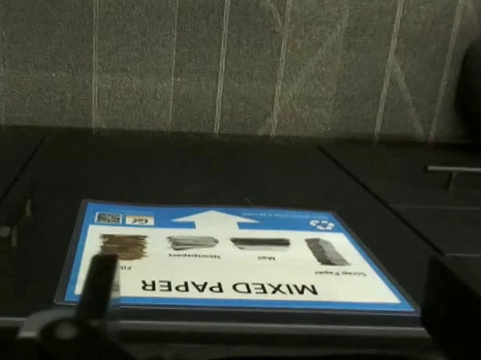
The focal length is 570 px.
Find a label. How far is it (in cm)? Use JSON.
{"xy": [206, 256], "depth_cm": 53.2}
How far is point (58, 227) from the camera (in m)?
0.580
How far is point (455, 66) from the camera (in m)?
1.063
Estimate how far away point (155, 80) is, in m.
1.049
